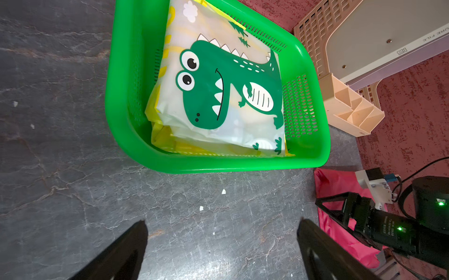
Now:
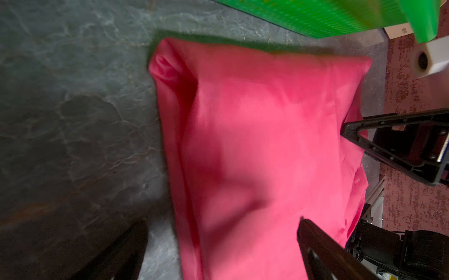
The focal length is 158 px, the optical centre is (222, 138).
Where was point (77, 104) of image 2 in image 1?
[175, 196]
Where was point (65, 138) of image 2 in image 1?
[170, 207]
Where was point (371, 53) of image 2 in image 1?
[336, 149]
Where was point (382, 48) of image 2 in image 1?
[349, 144]
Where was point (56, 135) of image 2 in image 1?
[168, 206]
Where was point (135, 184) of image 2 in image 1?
[187, 228]
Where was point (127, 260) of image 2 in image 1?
on the gripper
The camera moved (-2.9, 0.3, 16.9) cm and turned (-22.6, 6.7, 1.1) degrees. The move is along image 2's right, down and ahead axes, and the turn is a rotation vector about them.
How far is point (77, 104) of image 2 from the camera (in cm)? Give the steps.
In image 1: (175, 196)
Lens distortion: small
With the camera's turn undone = (175, 196) rotated by (22.6, -6.7, -1.1) degrees = (158, 133)
Parallax in x = 158 - 77 = 81 px
Pixels from centre = 158 - 222 = -64 px
Depth = (focal length × move right - pixels from centre × move ahead) / parallax = (158 × (-2.9) - (-64) × 16.9) / 81 = (-458.2 - (-1081.6)) / 81 = 623.4 / 81 = 7.7 cm
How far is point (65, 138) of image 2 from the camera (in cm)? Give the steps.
In image 1: (170, 207)
Lens distortion: small
With the camera's turn undone = (170, 207) rotated by (22.6, -6.7, -1.1) degrees = (155, 143)
Parallax in x = 155 - 65 = 90 px
Pixels from centre = 155 - 222 = -67 px
Depth = (focal length × move right - pixels from centre × move ahead) / parallax = (158 × (-2.9) - (-67) × 16.9) / 90 = (-458.2 - (-1132.3)) / 90 = 674.1 / 90 = 7.5 cm
